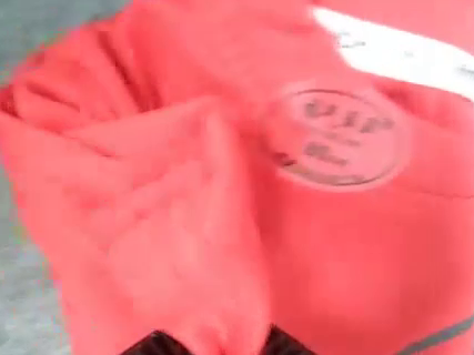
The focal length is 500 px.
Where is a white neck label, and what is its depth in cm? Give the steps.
Pixel: (395, 50)
Edge pixels: (391, 77), (404, 32)
Size in the image = √((404 - 391)² + (77 - 32)²) = 47 px
Actual size ≈ 1.2 cm
Distance = focal length × actual size / size in the image = 500 × 1.2 / 47 = 12.8 cm
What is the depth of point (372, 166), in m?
0.14
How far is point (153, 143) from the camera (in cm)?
12.9
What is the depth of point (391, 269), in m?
0.15
